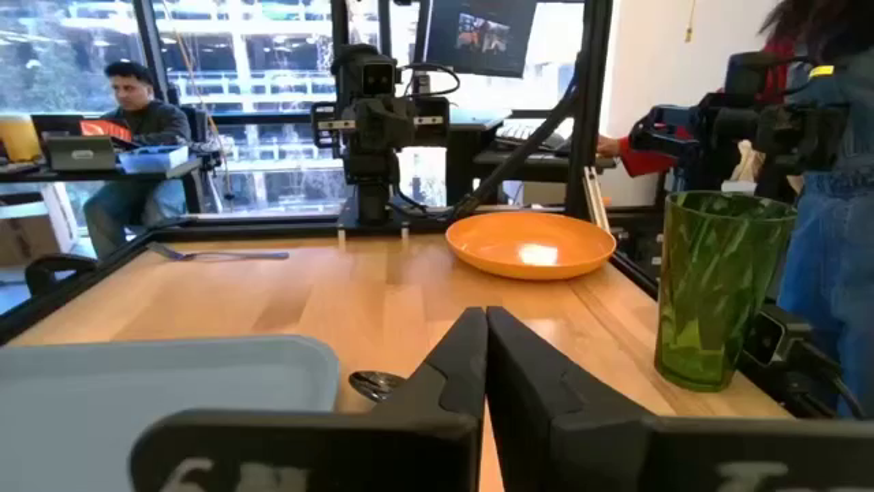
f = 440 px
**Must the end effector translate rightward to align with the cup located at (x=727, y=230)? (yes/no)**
Yes.

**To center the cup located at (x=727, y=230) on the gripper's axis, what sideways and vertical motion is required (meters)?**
Right by 0.205m / down by 0.044m.

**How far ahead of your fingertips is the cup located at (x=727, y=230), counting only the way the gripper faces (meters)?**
0.220m.

